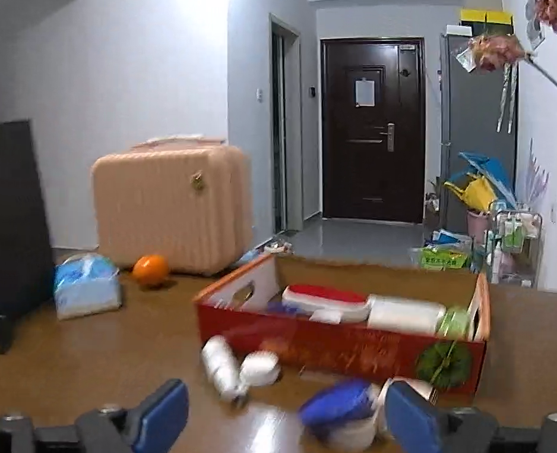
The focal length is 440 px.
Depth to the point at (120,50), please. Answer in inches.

127.2

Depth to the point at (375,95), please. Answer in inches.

188.7

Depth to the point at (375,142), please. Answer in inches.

193.2

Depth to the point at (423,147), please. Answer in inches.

185.9

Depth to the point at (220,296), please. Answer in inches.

21.8

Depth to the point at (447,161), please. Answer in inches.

120.1

